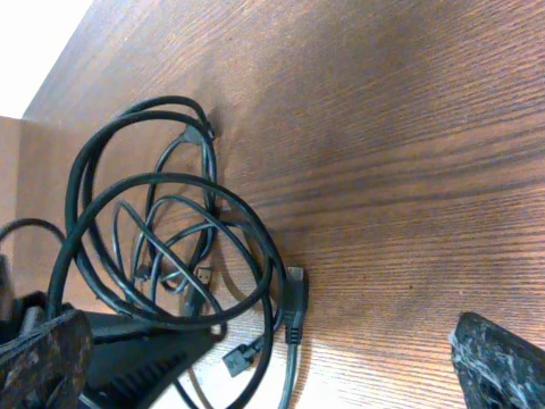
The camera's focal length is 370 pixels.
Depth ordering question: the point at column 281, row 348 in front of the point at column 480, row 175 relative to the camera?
no
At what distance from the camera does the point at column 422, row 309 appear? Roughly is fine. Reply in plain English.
It's about 171 millimeters away.
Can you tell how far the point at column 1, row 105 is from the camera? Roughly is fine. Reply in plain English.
886 millimeters from the camera.
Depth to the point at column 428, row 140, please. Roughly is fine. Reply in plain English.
Close to 174 millimeters.
